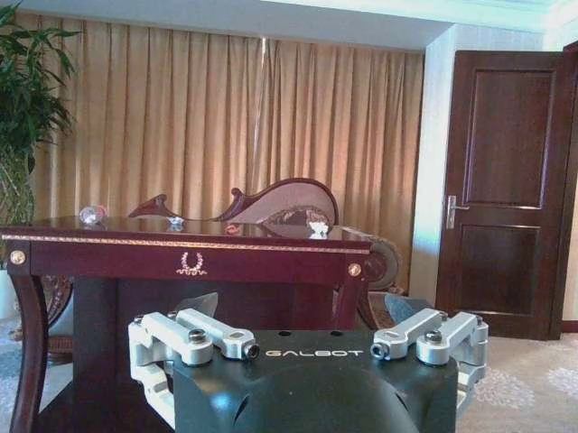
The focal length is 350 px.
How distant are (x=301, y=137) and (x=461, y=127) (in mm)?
1370

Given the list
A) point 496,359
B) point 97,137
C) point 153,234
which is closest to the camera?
point 153,234

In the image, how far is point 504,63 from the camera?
2.396 m

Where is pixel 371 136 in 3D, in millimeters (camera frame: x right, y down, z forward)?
(821, -780, 3355)

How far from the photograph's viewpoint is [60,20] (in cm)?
295.9

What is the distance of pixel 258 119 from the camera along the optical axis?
3210mm

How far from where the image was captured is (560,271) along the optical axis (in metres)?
2.427

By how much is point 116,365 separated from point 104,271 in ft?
2.136

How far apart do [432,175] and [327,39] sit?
1.486 m

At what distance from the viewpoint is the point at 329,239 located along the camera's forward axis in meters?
1.189

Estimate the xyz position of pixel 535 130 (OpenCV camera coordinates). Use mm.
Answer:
(1704, -603, 2387)

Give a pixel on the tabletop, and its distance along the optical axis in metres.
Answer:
(181, 245), 1.131 metres

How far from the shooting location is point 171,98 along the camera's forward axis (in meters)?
3.116

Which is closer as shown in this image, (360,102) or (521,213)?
(521,213)

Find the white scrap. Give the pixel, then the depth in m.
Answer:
(318, 228), 1.358 m

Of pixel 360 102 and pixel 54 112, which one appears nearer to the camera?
pixel 54 112

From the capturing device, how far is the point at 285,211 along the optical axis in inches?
99.09

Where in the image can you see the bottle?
[91,215]

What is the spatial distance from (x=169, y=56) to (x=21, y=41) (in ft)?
3.493

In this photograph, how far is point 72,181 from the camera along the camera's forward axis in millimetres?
3067
